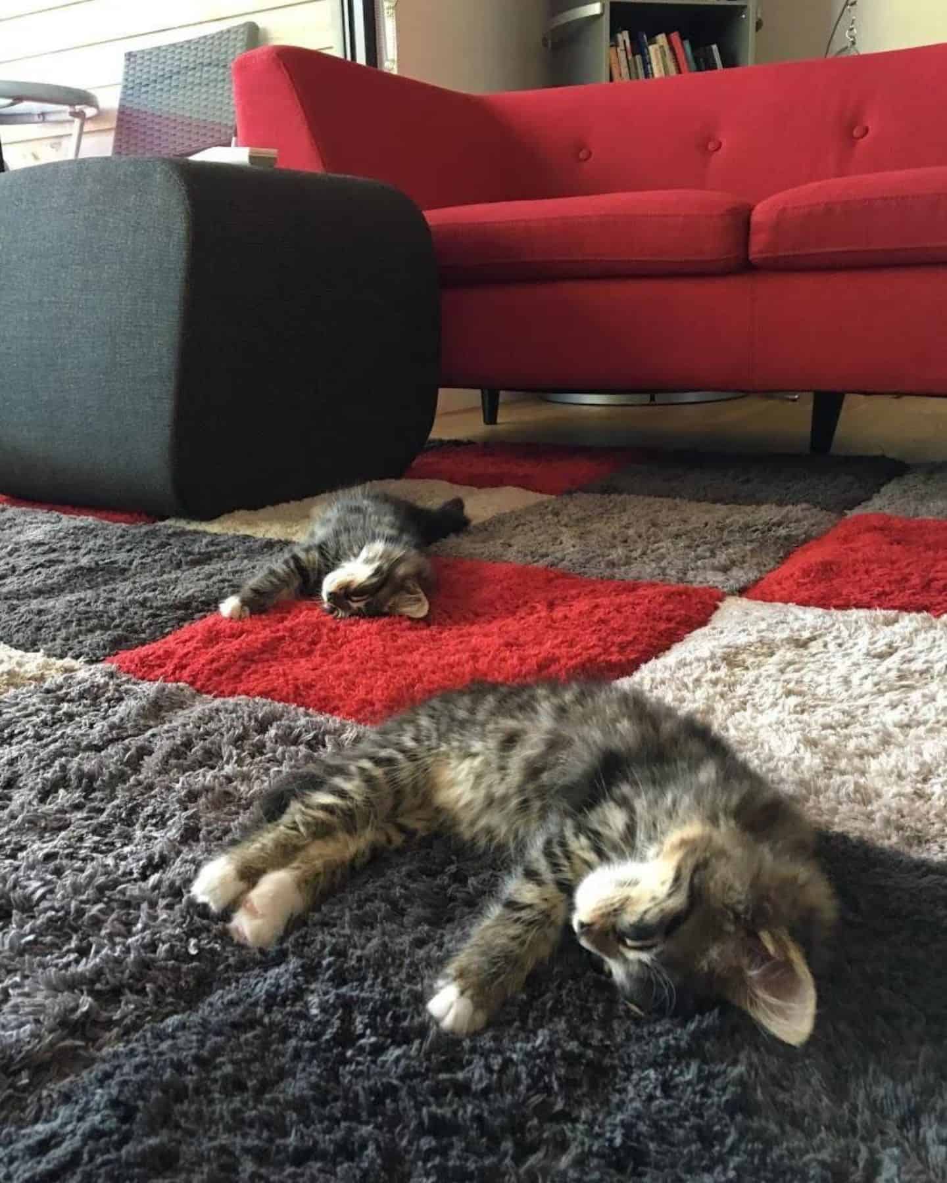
Operator: How far does the camera sit from the sofa seat cushion seen at column 592, row 236?
A: 1119 centimeters B: 317 centimeters C: 482 centimeters D: 735 centimeters
Robot: B
